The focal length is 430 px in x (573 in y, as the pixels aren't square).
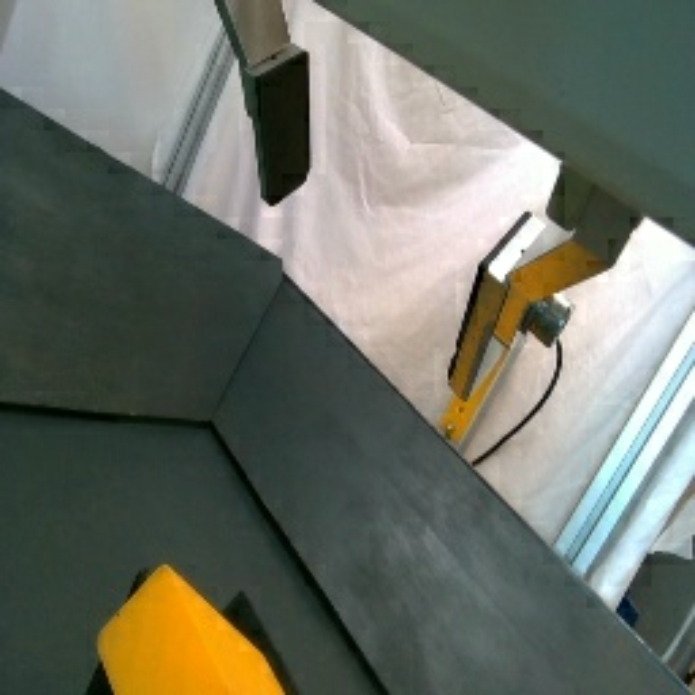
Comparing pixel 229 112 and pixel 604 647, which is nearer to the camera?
pixel 604 647

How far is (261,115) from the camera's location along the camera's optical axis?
0.132m

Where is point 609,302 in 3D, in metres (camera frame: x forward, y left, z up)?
(0.534, -0.342, 0.045)

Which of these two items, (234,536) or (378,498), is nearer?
(234,536)

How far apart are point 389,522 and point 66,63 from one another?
88.1 centimetres

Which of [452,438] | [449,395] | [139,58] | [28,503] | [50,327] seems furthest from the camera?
[139,58]

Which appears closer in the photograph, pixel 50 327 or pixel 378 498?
pixel 50 327

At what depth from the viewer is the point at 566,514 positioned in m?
0.516

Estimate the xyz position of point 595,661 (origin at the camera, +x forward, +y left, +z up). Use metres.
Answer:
(0.387, -0.236, -0.214)

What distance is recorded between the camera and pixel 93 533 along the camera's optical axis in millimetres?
318

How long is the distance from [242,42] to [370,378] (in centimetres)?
44.9

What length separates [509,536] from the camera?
1.473 feet

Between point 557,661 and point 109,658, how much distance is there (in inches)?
15.31

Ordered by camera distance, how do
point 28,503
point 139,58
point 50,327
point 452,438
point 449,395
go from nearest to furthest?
point 28,503, point 50,327, point 452,438, point 449,395, point 139,58

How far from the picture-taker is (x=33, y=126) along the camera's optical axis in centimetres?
38.3

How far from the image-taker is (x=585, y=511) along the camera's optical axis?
0.485 meters

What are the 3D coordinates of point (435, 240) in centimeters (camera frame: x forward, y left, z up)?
(68.2, -15.5, 13.3)

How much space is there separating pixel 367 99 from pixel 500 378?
1.503 feet

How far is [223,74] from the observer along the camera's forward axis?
963mm

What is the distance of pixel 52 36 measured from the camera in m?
0.789

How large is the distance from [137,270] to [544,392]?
0.507 m

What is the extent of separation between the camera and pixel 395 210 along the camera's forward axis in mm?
737

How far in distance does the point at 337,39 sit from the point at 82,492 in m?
0.759
